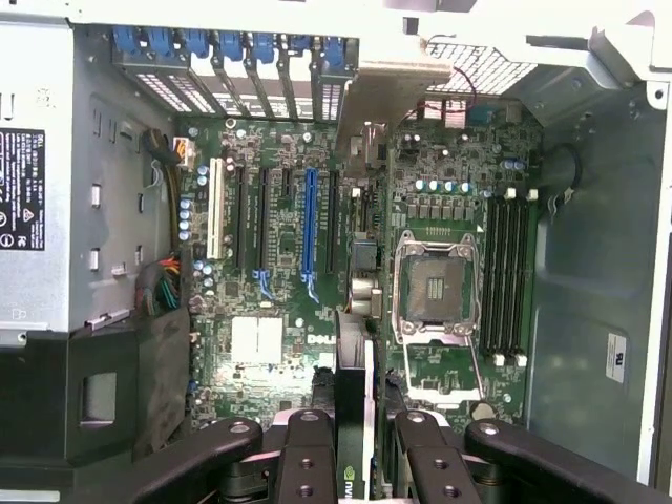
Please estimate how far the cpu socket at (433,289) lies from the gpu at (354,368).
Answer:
around 0.259 meters
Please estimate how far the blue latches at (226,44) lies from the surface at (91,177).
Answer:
around 0.111 meters
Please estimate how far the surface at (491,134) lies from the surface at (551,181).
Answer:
around 0.066 meters
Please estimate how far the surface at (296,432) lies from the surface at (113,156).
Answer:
around 0.238 meters
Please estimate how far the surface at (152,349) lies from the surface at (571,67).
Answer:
around 0.315 meters
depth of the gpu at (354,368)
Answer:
around 0.128 meters
